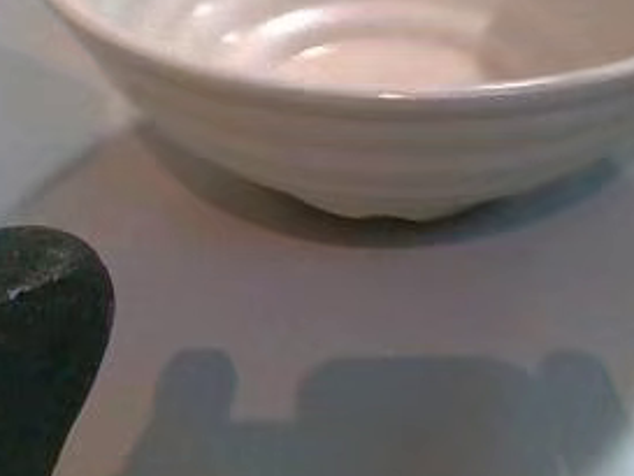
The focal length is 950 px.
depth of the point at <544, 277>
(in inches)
7.6

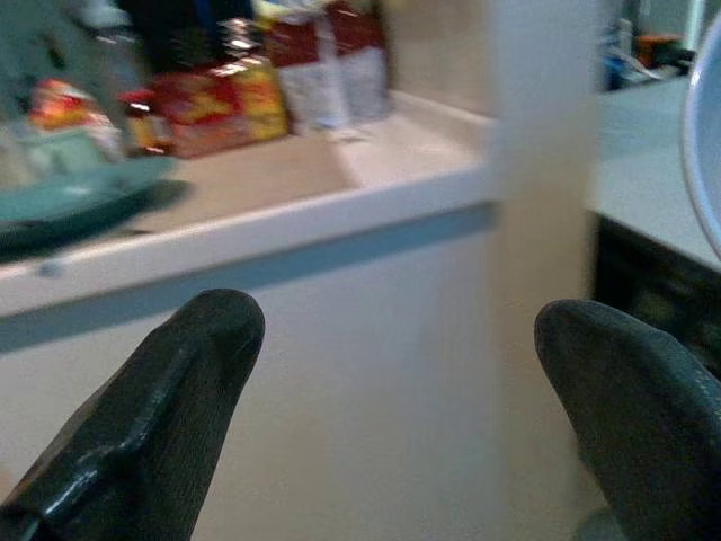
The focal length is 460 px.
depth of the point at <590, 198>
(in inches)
16.1

